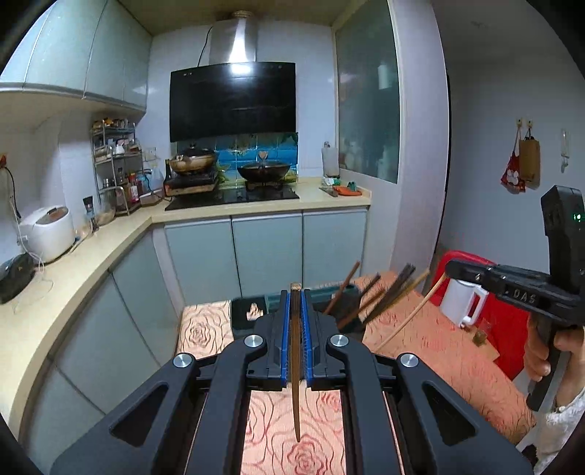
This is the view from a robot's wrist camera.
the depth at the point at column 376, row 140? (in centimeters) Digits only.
105.6
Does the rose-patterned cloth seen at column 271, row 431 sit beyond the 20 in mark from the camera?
No.
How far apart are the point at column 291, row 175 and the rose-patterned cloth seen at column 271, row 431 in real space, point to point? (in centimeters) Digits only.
156.3
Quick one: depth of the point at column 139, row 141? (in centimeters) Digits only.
124.7
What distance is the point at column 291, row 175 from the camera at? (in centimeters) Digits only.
161.0
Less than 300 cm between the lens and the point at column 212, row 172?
Yes.
